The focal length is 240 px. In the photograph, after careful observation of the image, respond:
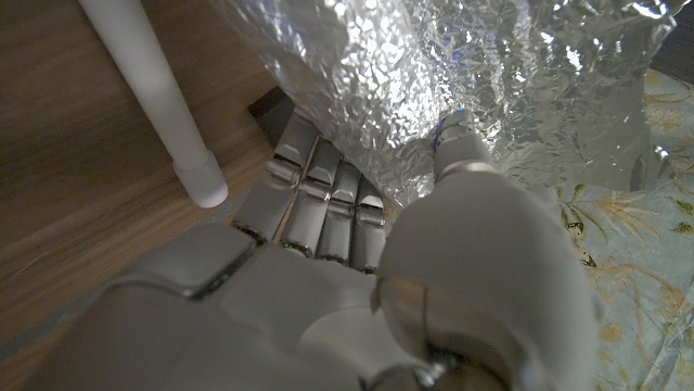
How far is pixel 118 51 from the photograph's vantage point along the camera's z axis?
142 mm

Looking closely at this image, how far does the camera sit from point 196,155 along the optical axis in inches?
8.06

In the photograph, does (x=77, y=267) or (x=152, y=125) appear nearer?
(x=152, y=125)

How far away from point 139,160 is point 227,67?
0.105 metres

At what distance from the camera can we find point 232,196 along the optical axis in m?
0.292

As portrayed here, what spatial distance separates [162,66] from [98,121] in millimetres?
66

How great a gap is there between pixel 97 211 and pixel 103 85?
0.106m

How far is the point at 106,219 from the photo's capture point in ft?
0.719

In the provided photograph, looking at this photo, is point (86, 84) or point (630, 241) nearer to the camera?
point (86, 84)

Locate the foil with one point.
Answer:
[435, 75]

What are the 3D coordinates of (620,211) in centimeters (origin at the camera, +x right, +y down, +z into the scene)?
(52.0, 1.3, 46.5)

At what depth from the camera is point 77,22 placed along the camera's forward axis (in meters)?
0.141

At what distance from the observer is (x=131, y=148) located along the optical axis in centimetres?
19.8

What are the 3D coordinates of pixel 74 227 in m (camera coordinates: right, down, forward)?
(-0.237, 0.019, 0.206)

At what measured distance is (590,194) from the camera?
49.4cm

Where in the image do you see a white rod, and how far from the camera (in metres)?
(152, 98), 0.163 metres

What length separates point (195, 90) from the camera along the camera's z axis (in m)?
0.200

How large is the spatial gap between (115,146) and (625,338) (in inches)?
26.96

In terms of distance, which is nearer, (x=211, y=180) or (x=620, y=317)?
(x=211, y=180)
